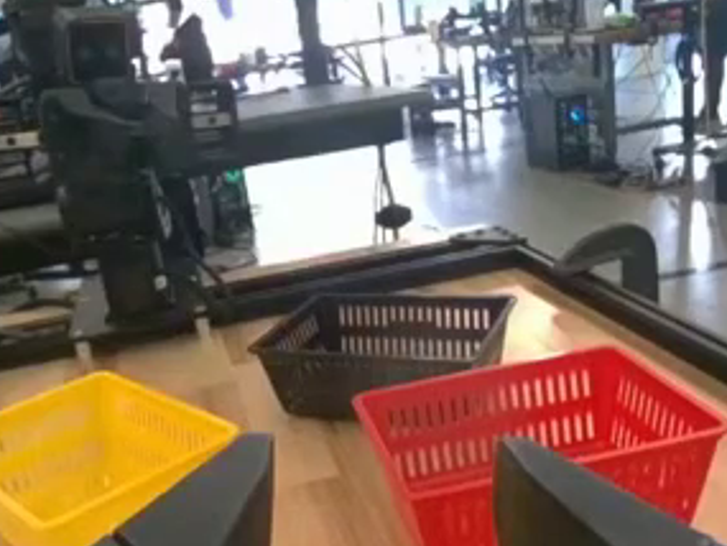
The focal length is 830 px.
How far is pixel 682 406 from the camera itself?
398 millimetres

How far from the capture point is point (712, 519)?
1.302ft

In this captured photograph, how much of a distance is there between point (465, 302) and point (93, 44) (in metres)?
0.32

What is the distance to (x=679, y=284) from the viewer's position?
2971mm

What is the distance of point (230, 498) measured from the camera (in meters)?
0.08

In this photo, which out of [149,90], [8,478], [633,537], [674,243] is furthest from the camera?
[674,243]

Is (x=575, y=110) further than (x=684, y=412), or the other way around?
(x=575, y=110)

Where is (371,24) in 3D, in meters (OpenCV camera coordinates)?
(0.031, -1.273, 4.356)

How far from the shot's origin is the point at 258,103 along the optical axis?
1.33 metres

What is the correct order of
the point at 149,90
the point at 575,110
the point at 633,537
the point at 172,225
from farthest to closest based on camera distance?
the point at 575,110 → the point at 172,225 → the point at 149,90 → the point at 633,537

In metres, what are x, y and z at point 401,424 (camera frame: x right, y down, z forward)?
(0.020, 0.083, 0.452)

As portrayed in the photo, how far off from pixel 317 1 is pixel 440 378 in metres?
1.23

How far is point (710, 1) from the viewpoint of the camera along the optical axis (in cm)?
419.1

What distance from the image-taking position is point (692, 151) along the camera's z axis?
4.36 meters

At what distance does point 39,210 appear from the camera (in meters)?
1.10

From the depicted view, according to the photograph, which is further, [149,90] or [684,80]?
[684,80]

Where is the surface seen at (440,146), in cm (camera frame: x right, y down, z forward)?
(46.1, -76.9, 519.2)

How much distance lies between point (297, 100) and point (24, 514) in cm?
100.4

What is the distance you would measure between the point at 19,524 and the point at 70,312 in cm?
44.0

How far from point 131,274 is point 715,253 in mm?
2927

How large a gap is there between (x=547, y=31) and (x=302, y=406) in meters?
4.14

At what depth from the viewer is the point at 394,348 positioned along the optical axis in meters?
0.61

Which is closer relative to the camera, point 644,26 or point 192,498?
point 192,498
